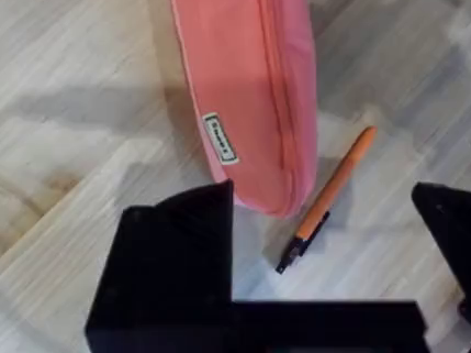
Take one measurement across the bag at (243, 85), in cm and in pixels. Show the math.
True size ≈ 8.7 cm
Edges: (190, 92), (315, 76)
Apparent size = sqrt((315 - 190)^2 + (92 - 76)^2) = 126 px
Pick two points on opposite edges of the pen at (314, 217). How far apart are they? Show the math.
True size ≈ 14.6 cm
Edges: (279, 272), (375, 126)
Apparent size = sqrt((375 - 279)^2 + (272 - 126)^2) = 175 px
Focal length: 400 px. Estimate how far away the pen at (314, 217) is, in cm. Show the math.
Depth = focal length * true size / apparent size = 400 * 14.6 / 175 = 33.4 cm
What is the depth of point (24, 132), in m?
0.279
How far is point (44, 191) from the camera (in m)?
0.282
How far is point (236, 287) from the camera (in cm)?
31.8
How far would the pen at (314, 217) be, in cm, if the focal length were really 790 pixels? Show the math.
Depth = focal length * true size / apparent size = 790 * 14.6 / 175 = 65.9 cm
